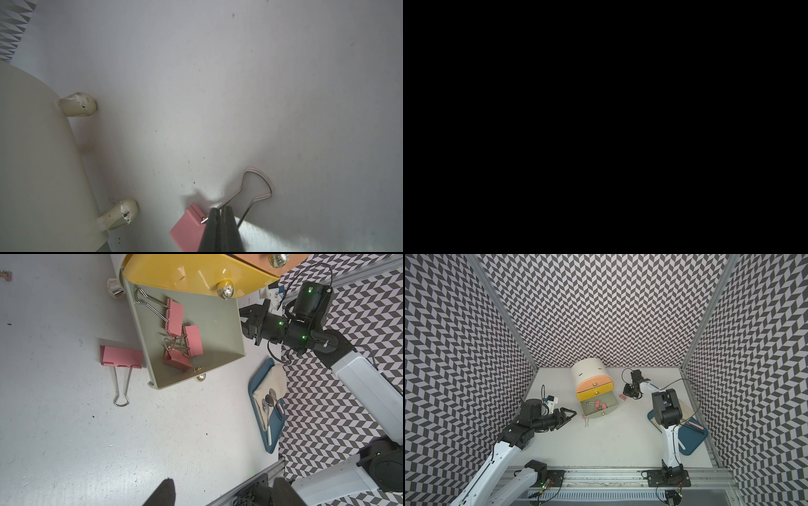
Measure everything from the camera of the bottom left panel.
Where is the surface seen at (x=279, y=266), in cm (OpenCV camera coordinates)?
(8.4, -11.3, 17.7)

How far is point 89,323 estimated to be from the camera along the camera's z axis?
0.24m

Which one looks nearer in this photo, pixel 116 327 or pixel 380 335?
pixel 116 327

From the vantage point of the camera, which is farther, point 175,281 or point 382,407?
point 382,407

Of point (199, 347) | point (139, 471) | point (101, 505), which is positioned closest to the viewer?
point (101, 505)

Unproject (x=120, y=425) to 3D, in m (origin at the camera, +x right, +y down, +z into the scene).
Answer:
(-0.120, 0.066, 0.264)

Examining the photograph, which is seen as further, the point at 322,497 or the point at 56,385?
the point at 322,497

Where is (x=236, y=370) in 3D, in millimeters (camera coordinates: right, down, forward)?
(108, -27, 502)

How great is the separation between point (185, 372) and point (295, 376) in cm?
66.3

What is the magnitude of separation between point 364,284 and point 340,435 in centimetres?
56.8

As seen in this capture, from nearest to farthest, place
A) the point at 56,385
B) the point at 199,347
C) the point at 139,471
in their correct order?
the point at 56,385, the point at 139,471, the point at 199,347

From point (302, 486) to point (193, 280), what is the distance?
1.577 ft

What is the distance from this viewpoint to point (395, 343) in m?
0.55

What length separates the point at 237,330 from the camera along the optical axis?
0.34 m

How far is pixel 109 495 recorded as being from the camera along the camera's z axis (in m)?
0.25

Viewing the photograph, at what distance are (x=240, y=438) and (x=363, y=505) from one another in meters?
0.55

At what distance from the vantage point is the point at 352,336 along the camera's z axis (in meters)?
0.64

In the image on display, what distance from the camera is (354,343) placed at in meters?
0.64

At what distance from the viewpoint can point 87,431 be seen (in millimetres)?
235

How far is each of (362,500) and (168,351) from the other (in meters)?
0.83

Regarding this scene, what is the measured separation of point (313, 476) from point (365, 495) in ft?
1.31

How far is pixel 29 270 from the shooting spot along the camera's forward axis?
0.679 feet

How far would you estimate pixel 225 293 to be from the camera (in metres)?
0.22
